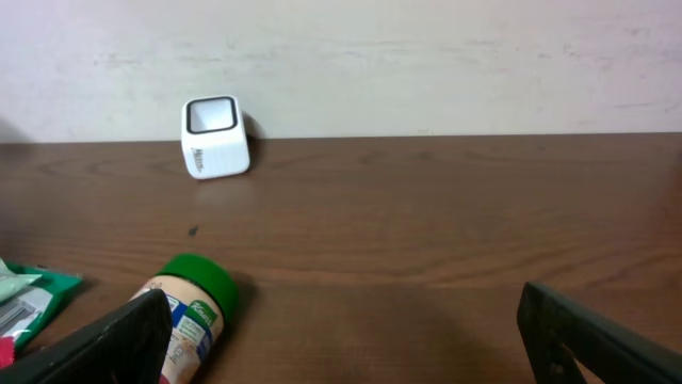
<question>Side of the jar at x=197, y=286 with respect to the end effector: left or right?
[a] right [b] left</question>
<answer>b</answer>
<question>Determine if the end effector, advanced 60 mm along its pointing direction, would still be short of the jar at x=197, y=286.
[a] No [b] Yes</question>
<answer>b</answer>
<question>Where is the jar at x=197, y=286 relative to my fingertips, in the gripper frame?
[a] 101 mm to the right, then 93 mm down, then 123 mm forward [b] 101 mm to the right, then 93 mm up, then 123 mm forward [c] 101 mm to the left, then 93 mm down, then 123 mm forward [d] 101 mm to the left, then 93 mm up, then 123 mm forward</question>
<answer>c</answer>
